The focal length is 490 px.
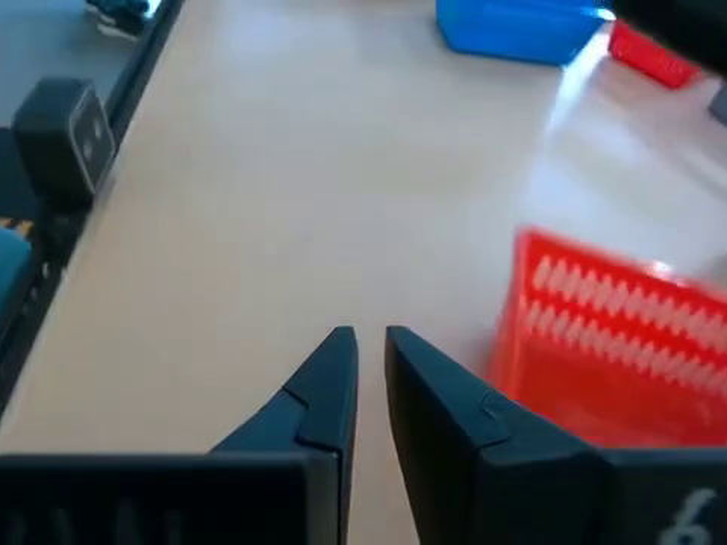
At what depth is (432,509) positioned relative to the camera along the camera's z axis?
7.6 centimetres

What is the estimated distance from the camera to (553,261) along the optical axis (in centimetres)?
21.3

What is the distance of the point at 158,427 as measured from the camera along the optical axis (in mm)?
187

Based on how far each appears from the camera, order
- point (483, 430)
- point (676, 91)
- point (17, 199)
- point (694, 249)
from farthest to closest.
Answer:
1. point (17, 199)
2. point (676, 91)
3. point (694, 249)
4. point (483, 430)

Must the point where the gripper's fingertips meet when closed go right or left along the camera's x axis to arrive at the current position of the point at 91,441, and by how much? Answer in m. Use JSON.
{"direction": "left", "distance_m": 0.107}

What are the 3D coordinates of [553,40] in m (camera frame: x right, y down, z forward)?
(0.179, -0.220, 0.474)

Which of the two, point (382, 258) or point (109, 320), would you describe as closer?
point (109, 320)

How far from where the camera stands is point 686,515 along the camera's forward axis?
3.8 cm

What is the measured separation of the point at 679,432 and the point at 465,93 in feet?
0.993

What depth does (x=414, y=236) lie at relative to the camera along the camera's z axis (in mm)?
289

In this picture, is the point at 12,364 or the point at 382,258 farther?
the point at 382,258

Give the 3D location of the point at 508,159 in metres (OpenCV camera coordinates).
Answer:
(0.104, -0.082, 0.364)

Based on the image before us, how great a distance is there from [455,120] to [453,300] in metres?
0.184

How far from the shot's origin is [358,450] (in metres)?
0.197

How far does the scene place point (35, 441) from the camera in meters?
0.174

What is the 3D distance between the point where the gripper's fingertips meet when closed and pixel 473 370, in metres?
0.137

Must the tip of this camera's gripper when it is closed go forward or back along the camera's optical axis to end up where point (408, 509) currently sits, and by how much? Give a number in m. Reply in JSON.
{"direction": "forward", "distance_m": 0.077}

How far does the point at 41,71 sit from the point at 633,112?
1.977 m

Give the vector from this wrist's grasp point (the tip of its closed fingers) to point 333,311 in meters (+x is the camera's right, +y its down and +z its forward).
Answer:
(-0.020, 0.000, 0.132)

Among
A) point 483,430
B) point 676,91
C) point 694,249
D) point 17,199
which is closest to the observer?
point 483,430

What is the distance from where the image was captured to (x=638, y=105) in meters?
0.473

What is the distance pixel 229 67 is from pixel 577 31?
324 millimetres

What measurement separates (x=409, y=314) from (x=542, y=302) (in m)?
0.063

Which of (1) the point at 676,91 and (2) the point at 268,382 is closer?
(2) the point at 268,382

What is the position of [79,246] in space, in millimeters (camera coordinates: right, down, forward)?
(-141, -13, 237)

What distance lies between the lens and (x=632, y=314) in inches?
8.58

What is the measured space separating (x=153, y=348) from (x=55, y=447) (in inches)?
2.03
